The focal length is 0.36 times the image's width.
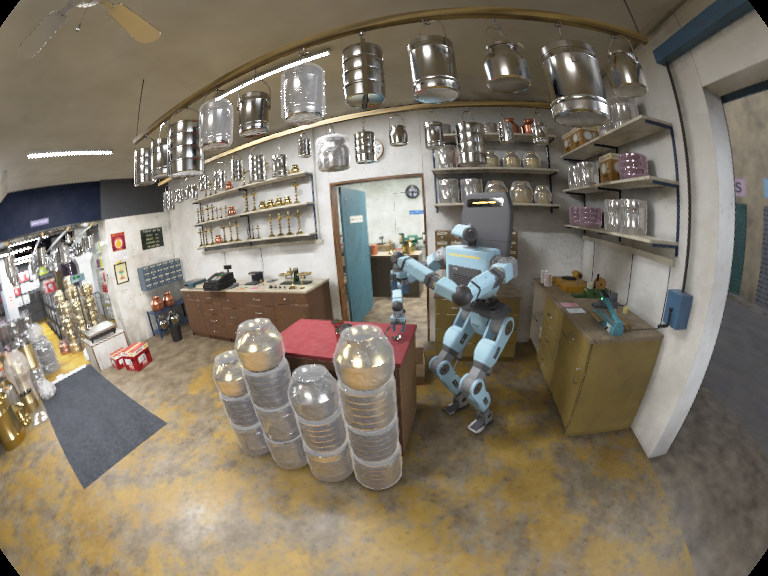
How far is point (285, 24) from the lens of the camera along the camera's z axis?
114.9 cm

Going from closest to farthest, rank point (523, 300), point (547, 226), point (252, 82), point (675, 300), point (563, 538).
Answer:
1. point (563, 538)
2. point (675, 300)
3. point (252, 82)
4. point (547, 226)
5. point (523, 300)

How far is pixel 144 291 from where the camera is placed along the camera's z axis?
12.649 ft

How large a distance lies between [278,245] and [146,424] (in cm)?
287.6

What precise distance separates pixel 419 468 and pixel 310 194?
10.862 feet

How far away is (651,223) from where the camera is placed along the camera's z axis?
138.0 centimetres

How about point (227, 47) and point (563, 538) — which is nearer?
point (563, 538)

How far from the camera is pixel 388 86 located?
234.1 cm

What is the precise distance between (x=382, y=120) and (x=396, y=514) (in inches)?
148.72

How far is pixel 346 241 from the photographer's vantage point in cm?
379.5

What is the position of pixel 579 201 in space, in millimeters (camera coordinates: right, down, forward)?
(2296, -1016, 2621)

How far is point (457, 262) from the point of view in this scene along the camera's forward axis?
1752 mm

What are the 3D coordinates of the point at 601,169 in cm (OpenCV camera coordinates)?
(184.8, -100.7, 172.2)

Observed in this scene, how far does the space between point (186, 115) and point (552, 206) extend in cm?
413.0

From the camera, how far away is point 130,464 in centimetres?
130.1

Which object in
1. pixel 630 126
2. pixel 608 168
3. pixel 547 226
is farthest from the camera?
pixel 547 226

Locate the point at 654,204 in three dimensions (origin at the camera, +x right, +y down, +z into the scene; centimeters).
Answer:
(199.5, -61.6, 130.7)

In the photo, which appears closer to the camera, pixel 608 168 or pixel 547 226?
pixel 608 168

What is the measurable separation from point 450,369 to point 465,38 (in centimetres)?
252.9

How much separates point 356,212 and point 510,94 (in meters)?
2.757

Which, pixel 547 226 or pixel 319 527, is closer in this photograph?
pixel 319 527

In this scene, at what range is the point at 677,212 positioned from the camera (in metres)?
1.046

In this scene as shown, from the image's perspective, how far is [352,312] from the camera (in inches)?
158.40
